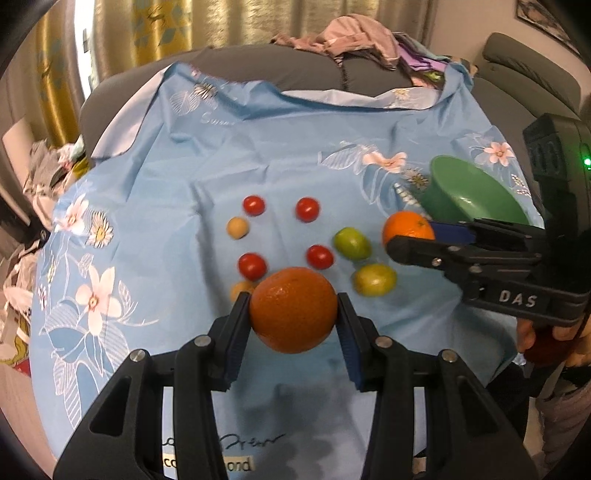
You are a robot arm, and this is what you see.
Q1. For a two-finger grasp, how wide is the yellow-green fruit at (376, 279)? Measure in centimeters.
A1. 3.2 cm

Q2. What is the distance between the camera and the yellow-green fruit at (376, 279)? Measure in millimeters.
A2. 208 mm

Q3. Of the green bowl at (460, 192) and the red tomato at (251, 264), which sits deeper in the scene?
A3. the green bowl

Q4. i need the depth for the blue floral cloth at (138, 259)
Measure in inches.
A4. 8.9 in

